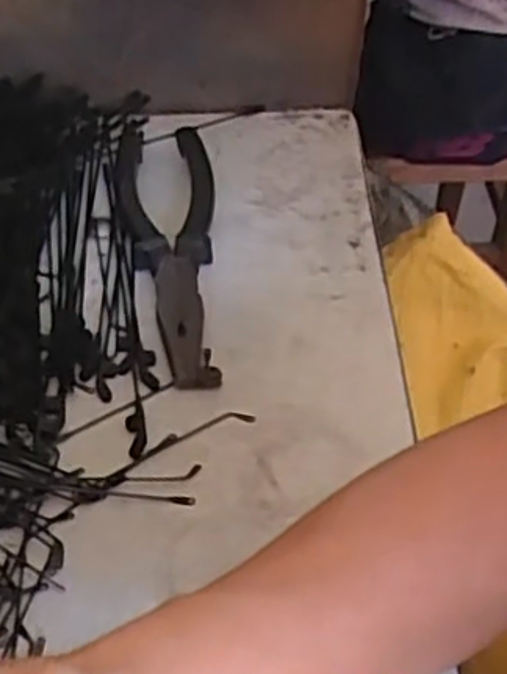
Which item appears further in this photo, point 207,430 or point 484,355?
point 484,355

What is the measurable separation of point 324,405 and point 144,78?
10.46 inches

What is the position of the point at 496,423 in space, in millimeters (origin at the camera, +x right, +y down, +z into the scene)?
(85, 30, 330)

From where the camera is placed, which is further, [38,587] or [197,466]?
[197,466]

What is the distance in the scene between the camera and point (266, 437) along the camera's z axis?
0.405m

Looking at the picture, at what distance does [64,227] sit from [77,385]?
118 mm

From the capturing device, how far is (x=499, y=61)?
0.986m

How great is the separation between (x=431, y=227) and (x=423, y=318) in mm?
75

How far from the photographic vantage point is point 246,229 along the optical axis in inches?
20.07

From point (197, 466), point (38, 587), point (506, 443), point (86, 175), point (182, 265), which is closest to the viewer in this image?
point (506, 443)

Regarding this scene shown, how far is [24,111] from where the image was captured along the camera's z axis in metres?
0.552

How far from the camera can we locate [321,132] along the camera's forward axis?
1.879 feet

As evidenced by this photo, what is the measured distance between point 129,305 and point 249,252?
7.6cm

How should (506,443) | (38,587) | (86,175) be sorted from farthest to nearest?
(86,175)
(38,587)
(506,443)

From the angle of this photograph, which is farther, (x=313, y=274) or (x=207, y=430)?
(x=313, y=274)

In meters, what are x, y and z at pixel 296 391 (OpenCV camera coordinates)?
(0.020, 0.025, 0.425)

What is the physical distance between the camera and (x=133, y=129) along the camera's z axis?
563 millimetres

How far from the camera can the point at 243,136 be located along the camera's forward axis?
56.7cm

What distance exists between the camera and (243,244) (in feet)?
1.641

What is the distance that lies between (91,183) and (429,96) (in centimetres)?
56.9

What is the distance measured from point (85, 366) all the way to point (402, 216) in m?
0.560

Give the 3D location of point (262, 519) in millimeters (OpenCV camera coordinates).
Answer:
(3, 75, 377)

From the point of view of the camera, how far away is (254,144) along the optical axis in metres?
0.562
